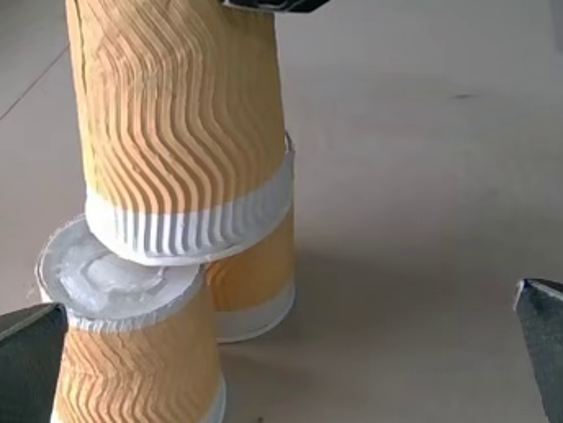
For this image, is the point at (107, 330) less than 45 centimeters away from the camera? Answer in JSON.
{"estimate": true}
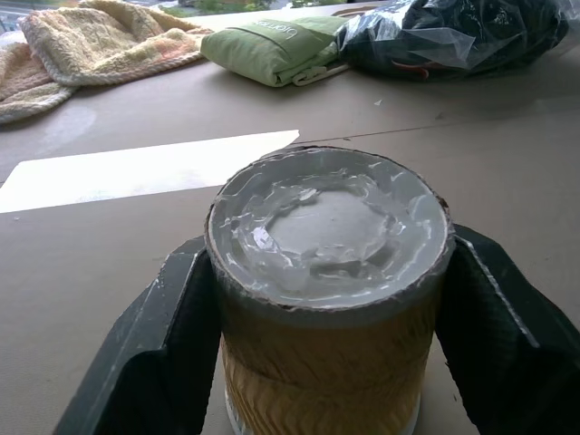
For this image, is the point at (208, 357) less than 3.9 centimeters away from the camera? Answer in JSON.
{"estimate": false}
